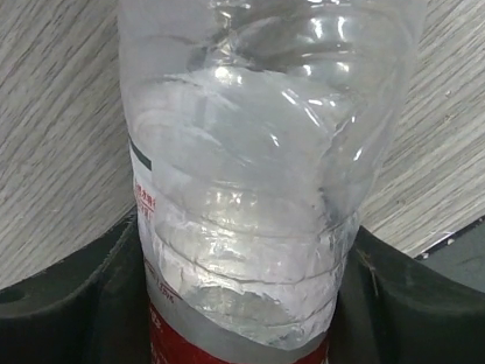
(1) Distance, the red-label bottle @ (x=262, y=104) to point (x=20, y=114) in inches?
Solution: 3.6 inches
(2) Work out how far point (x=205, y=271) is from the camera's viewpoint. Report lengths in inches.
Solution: 3.8 inches
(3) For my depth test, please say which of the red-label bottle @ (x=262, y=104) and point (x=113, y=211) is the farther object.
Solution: point (x=113, y=211)
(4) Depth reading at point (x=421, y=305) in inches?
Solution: 2.5 inches
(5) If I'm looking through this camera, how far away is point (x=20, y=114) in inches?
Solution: 5.8 inches
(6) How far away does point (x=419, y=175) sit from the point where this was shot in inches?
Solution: 5.7 inches
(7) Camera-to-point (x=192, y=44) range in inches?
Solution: 4.1 inches
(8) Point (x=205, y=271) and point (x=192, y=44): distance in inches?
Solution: 2.0 inches
